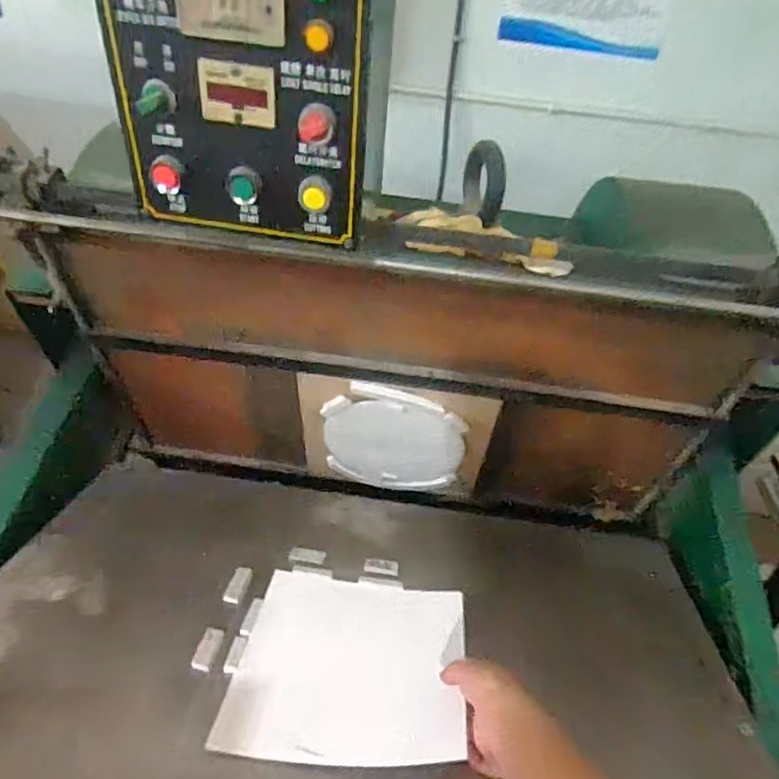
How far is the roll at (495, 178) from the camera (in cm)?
84.1
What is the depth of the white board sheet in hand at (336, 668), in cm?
67.5
